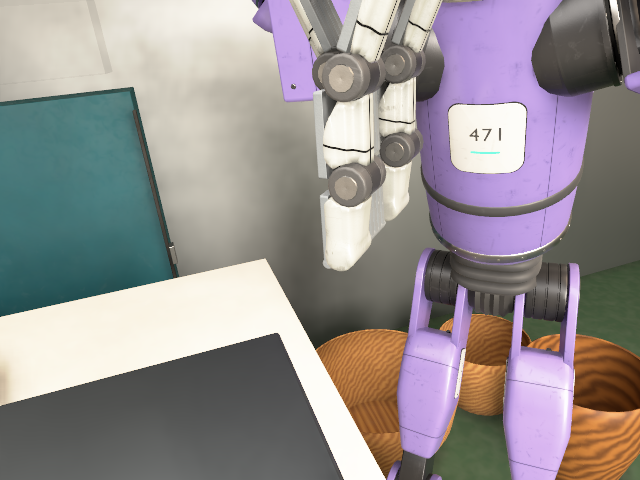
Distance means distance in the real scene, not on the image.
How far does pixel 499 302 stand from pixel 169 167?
47.50 inches

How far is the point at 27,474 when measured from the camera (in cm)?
17.1

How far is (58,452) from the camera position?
7.06 inches

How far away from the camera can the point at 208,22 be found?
4.830 ft

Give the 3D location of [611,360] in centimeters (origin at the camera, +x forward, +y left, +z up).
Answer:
(143.6, -91.3, -37.8)

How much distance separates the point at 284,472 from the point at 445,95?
49.4cm

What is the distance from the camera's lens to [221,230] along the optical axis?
5.675 feet

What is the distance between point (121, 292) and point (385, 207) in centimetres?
65.2

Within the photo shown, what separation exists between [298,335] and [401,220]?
4.722 ft

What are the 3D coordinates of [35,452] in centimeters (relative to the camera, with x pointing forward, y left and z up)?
(18.0, 11.2, -8.4)

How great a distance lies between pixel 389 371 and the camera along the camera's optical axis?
1.733 metres

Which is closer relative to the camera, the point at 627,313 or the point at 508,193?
the point at 508,193

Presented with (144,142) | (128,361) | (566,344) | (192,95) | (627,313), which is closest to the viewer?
(128,361)

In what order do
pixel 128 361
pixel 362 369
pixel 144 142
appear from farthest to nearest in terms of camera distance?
1. pixel 362 369
2. pixel 144 142
3. pixel 128 361

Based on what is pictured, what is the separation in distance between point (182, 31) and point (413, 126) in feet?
4.835

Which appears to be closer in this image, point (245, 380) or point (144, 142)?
point (245, 380)

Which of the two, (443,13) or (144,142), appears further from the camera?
(144,142)

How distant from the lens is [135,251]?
1425 mm

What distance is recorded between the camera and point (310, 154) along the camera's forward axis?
1735 millimetres

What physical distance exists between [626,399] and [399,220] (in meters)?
1.000

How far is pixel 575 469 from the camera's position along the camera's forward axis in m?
1.292

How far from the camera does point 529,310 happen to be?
2.576 ft

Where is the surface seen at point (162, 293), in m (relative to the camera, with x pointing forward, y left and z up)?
(0.735, 0.253, -0.086)
